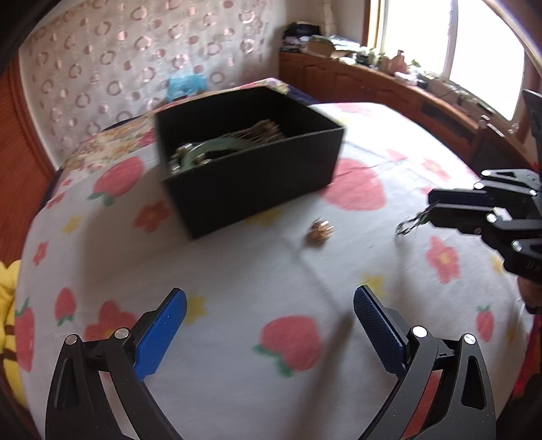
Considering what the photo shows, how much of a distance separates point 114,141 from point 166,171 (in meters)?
1.148

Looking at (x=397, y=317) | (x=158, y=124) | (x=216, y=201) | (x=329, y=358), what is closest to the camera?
(x=397, y=317)

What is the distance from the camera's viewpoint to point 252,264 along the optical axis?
5.17 inches

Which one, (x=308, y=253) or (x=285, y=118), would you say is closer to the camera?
(x=308, y=253)

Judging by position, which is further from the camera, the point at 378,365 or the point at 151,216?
the point at 151,216

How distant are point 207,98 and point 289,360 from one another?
23.0 centimetres

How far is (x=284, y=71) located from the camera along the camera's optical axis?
1673 millimetres

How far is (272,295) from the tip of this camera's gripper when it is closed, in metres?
0.012

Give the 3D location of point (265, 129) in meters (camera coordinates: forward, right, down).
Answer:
(0.186, -0.005, -0.098)

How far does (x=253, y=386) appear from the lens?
8.7 centimetres

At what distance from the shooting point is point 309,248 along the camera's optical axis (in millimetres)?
138

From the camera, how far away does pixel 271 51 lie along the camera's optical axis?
1.513 m

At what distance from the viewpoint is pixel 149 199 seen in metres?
0.166

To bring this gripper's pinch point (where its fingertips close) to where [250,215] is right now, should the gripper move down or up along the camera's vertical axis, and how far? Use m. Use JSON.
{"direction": "up", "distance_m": 0.046}

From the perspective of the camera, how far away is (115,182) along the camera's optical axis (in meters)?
0.185

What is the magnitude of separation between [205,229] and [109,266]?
0.087 metres

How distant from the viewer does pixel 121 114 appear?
1.290 m

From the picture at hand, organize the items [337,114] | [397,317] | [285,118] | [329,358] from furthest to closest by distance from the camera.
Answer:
[337,114] → [285,118] → [329,358] → [397,317]

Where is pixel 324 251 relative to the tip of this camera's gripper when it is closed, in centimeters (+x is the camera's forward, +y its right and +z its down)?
(0.6, 3.6, -2.0)

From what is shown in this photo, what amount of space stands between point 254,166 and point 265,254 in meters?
0.056

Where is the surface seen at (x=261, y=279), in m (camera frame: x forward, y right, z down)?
(0.125, -0.005, 0.030)

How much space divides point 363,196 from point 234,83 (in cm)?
206.4

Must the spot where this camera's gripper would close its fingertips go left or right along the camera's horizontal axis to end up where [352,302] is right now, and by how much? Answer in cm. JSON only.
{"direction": "right", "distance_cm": 5.0}

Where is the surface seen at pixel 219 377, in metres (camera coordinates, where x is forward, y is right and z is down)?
(0.089, -0.028, 0.079)

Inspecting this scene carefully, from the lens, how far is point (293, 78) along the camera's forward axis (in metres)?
1.626

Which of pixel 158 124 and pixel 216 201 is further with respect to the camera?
pixel 158 124

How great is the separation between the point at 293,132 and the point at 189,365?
8.07 inches
